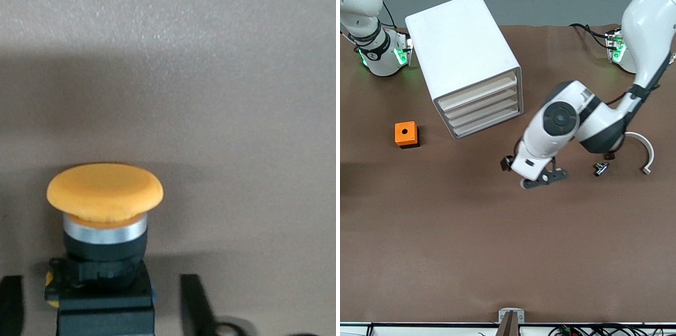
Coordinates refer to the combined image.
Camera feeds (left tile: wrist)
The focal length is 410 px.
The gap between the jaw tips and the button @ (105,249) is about 0.044m.
